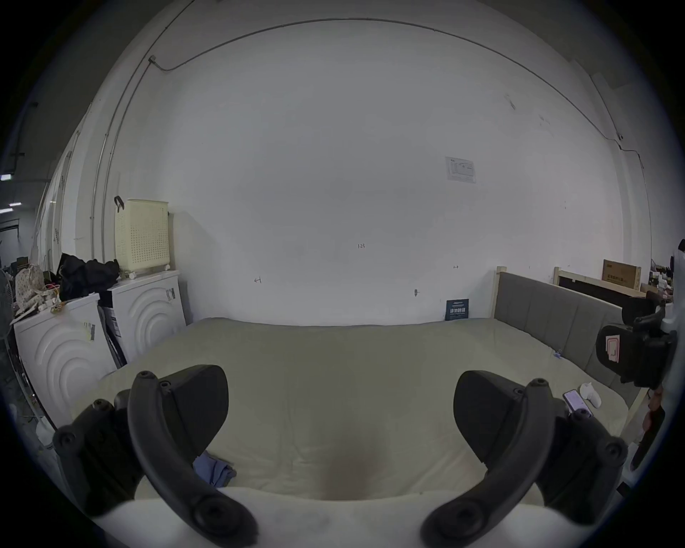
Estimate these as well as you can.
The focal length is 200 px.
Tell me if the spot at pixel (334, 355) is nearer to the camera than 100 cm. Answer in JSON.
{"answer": true}
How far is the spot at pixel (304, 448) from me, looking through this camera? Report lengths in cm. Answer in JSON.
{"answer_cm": 37.4}
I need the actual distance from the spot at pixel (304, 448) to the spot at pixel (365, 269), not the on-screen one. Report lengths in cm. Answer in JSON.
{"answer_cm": 95.2}
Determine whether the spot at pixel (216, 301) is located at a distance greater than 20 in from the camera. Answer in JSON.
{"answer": true}
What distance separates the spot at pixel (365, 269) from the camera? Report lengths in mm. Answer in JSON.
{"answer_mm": 1174}
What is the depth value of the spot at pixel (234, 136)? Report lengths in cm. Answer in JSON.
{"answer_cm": 105.2}
